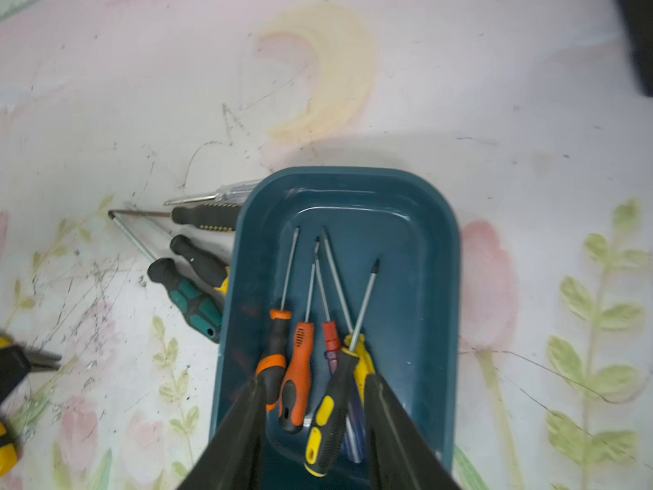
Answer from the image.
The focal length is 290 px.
(1) Would cropping away the right half of the photo leave the teal-handled screwdriver seen at (198, 308) in it?
Solution: Yes.
(2) If the teal-handled screwdriver seen at (198, 308) slid into the yellow plastic-handled screwdriver seen at (326, 437), which way would the yellow plastic-handled screwdriver seen at (326, 437) get knocked from the camera's view, right or left?
Solution: Right.
